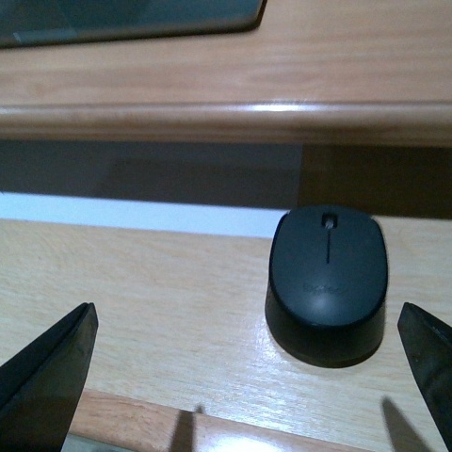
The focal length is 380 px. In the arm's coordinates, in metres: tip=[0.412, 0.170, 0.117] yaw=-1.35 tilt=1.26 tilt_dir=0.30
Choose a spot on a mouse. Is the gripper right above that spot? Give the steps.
Mouse: at (329, 270)
Spot straight below the gripper: (273, 413)
Offset right in the image ≈ 0.035 m
Offset up in the image ≈ 0.056 m
Image right, in the arm's axes = (cos(yaw), sin(yaw)) = (cos(-1.35), sin(-1.35)) = (0.219, -0.976)
Image up, in the arm's axes = (-sin(yaw), cos(yaw)) = (0.976, 0.219)
Move = offset right * image right + offset up * image up = 0.035 * (0.219, -0.976) + 0.056 * (0.976, 0.219) = (0.062, -0.022) m
New position = tip + move = (0.412, 0.170) + (0.062, -0.022) = (0.474, 0.148) m
Distance to move = sqrt(0.062^2 + (-0.022)^2) = 0.066 m
Lined up (within 0.02 m)? 0.066 >= 0.02, so no
